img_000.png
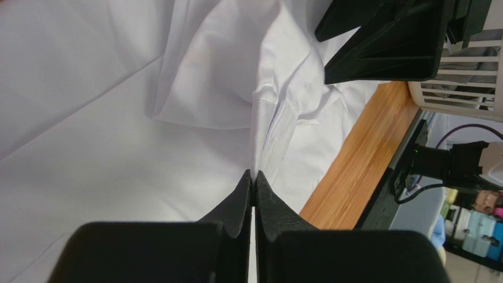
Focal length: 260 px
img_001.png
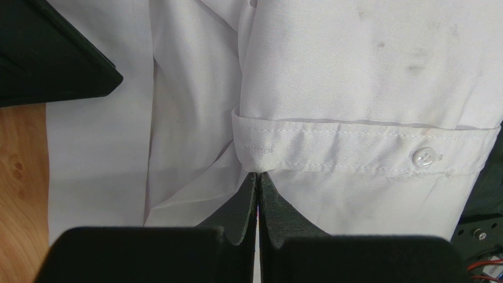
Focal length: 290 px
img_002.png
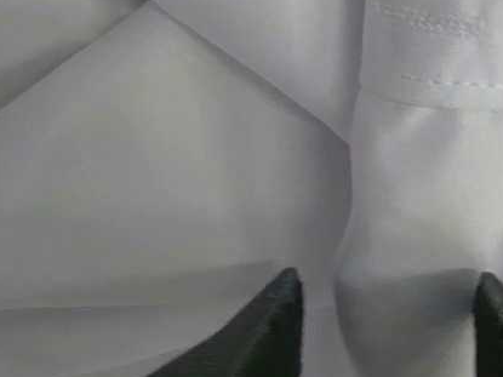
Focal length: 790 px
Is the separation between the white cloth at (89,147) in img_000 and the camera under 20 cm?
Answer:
yes
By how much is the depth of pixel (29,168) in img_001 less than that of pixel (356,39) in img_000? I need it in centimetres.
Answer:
2.4 cm
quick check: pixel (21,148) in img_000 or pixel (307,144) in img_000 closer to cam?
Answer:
pixel (21,148) in img_000
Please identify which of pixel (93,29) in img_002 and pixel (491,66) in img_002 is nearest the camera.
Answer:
pixel (491,66) in img_002
